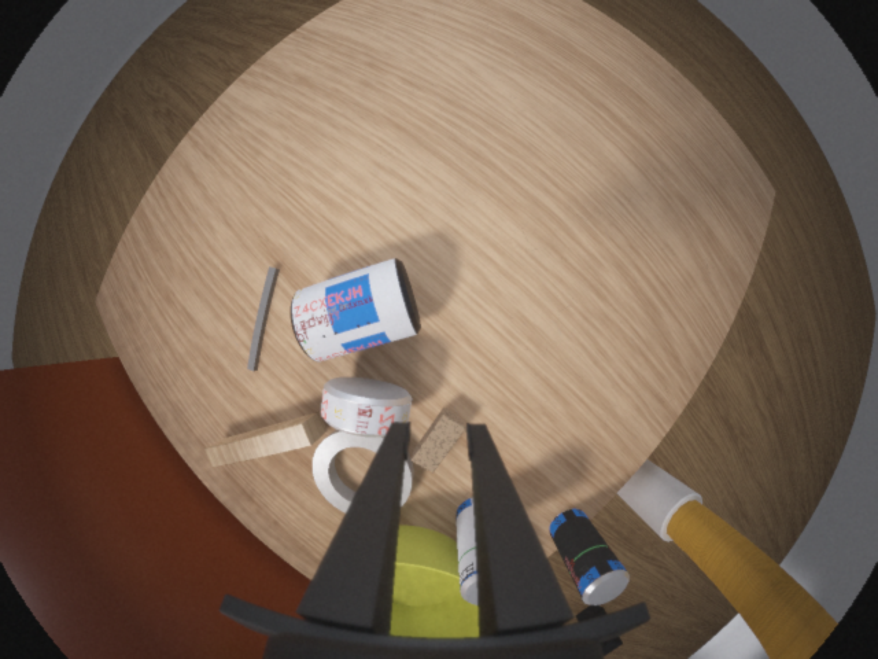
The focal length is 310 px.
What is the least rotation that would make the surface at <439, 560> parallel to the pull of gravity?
3°.

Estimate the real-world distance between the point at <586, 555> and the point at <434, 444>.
207 mm.

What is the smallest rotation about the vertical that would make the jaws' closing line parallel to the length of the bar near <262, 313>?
76°.

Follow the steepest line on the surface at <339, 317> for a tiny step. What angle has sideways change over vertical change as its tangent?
81°.

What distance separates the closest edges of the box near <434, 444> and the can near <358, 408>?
26 mm.

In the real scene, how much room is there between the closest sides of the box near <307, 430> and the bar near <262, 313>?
69 mm.

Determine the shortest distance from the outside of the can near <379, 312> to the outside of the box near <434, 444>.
84 mm.

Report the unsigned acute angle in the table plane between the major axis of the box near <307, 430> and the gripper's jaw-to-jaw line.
20°.

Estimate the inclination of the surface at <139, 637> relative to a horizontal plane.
90°.

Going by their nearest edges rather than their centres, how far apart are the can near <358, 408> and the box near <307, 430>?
29 mm.

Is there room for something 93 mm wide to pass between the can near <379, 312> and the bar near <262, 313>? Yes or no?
No.

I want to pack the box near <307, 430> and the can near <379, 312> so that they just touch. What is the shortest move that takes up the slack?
66 mm.

